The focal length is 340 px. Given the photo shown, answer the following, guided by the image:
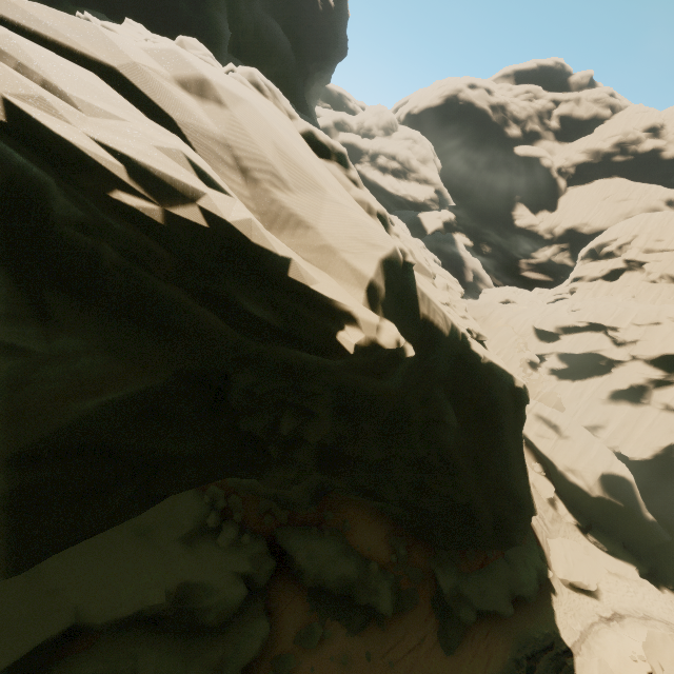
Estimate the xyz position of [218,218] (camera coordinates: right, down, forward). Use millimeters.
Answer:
(-1556, -1556, 4426)

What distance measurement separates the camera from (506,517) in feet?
52.5

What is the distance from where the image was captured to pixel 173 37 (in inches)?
998

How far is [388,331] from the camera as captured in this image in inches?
261

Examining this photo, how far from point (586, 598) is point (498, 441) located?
1433 centimetres

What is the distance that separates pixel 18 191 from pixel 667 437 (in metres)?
37.9

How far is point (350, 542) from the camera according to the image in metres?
15.9

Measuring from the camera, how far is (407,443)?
12438 millimetres

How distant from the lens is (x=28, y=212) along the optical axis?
4789mm

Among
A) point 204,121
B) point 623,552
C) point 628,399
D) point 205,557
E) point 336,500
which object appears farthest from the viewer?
point 628,399

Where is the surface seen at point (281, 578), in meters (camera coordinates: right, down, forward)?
(-2.41, 10.52, 14.67)

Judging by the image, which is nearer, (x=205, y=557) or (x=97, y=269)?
(x=97, y=269)

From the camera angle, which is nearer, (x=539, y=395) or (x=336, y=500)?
(x=336, y=500)

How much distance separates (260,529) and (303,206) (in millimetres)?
14208

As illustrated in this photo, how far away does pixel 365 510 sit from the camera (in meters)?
17.0

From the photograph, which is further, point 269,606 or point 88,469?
point 269,606

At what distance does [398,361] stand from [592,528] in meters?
31.0

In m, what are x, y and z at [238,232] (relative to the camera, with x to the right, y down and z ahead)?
(-1.33, -1.42, 4.56)

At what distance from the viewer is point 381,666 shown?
45.6 ft

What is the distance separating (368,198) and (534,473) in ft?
97.9

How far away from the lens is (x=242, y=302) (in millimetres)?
4617

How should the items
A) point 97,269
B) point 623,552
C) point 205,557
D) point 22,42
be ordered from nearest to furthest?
point 22,42
point 97,269
point 205,557
point 623,552

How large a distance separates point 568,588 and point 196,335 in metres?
27.4
